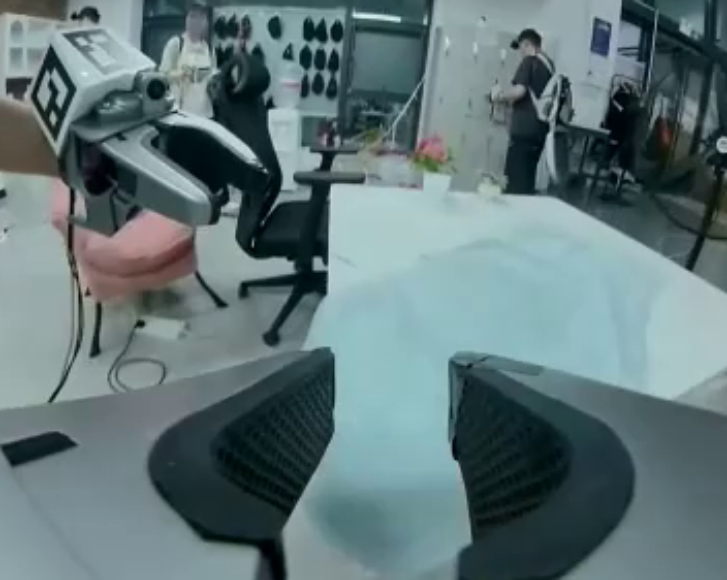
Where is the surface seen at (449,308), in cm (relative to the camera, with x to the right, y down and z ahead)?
(10.1, 2.4, 36.9)

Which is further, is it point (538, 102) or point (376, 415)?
point (538, 102)

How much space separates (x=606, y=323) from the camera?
343 millimetres

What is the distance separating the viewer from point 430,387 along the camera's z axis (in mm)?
275

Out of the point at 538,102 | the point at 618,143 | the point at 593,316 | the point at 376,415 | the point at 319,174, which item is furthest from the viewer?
the point at 618,143

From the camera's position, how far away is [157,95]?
0.20m

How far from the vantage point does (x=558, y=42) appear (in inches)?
91.91

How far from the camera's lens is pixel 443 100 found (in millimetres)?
2503

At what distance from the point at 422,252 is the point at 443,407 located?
0.905ft

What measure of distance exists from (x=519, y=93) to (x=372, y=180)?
161.6 cm

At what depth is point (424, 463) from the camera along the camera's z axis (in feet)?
0.71

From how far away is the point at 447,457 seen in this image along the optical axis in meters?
0.22

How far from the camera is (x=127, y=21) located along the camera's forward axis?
2.20 m

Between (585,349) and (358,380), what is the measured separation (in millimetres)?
248

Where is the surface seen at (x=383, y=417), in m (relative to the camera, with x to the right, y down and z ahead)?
(0.014, 0.101, 0.248)

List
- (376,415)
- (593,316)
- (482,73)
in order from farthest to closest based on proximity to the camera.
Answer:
(482,73), (593,316), (376,415)

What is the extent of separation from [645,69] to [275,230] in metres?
5.21

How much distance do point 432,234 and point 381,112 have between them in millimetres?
3219

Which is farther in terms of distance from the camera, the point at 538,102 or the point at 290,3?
the point at 290,3

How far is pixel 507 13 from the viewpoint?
7.298 ft

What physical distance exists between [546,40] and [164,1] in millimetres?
4574

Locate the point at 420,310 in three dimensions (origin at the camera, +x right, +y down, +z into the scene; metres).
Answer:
(0.064, 0.025, 0.362)

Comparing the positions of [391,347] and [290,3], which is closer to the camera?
[391,347]
